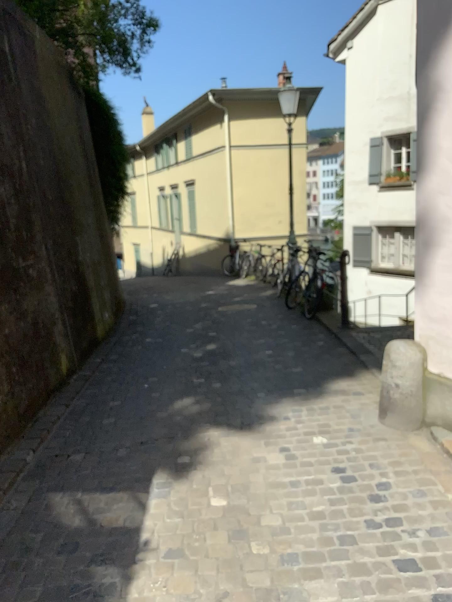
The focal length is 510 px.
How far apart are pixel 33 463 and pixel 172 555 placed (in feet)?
4.59

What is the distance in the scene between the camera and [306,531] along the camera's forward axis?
2.30m

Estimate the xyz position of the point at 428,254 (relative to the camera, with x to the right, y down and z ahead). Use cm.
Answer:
(122, -27, 308)

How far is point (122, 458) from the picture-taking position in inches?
125

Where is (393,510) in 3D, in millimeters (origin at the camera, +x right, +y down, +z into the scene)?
(788, 1001, 2408)

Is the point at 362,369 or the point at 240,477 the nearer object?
the point at 240,477

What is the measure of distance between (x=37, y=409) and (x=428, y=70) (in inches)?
144

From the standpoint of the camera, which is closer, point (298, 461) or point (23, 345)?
point (298, 461)

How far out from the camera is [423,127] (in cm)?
303

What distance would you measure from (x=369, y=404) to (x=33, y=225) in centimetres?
330

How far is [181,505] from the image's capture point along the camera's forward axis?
259 centimetres

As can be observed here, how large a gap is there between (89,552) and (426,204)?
8.58 feet

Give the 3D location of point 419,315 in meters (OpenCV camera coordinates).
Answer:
(1.22, 0.10, 3.22)

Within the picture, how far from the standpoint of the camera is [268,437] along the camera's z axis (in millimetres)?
3303

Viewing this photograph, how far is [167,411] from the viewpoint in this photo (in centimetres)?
393

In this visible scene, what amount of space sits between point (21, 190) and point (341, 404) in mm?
3209

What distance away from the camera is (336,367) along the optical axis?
4.75m

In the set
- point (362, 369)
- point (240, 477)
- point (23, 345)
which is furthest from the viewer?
point (362, 369)

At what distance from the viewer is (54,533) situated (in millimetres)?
2443

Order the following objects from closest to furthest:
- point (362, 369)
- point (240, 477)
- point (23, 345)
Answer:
point (240, 477), point (23, 345), point (362, 369)

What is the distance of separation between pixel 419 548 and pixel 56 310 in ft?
12.4

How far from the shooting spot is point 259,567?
2096 mm
